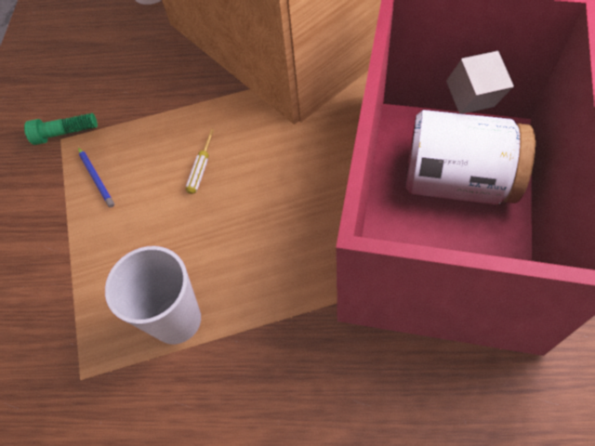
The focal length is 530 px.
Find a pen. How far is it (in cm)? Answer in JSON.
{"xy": [96, 178], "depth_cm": 64.0}
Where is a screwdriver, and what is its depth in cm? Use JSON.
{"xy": [198, 167], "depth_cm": 63.0}
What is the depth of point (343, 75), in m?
0.67
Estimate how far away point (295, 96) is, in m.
0.63
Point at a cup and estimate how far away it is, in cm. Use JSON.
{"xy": [152, 294], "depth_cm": 53.8}
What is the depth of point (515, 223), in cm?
57.8
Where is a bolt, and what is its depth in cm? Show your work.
Position in the image: (58, 127)
Endpoints: (25, 134), (96, 120)
Span in the image = √((96 - 25)² + (134 - 120)²) = 72 px
True span ≈ 8.7 cm
Depth = focal length × true span / span in the image = 530 × 8.7 / 72 = 64.0 cm
